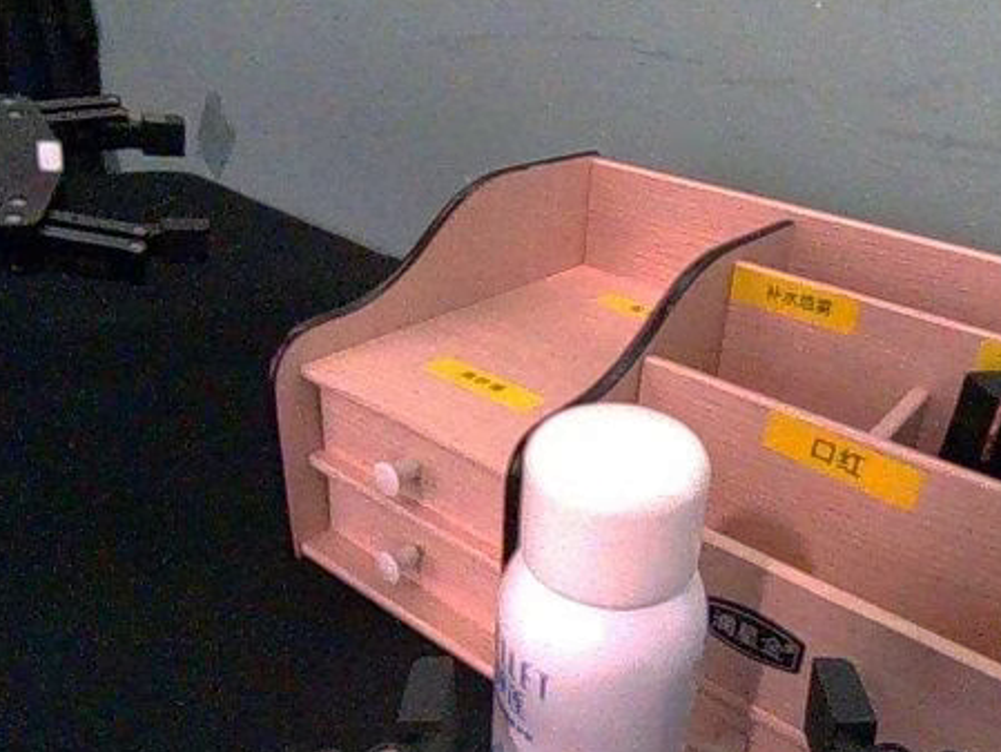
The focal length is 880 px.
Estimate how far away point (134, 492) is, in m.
0.386
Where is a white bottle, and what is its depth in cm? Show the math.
Position in the image: (594, 632)
Opposite edges: (495, 642), (702, 649)
Size in pixels = sqrt((702 - 495)**2 + (649 - 642)**2) = 207 px
Physical size ~ 4.2 cm
Distance from the camera = focal length * physical size / size in pixels = 880 * 4.2 / 207 = 17.9 cm
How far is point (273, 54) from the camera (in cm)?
70.4
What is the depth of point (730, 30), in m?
0.444
